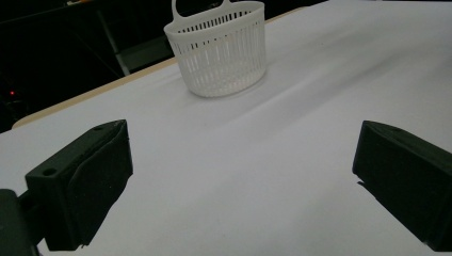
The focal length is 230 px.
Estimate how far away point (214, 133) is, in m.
0.27
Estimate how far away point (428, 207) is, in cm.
6.7
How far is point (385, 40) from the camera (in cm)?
38.5
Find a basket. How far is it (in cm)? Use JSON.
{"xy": [216, 36], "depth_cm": 27.5}
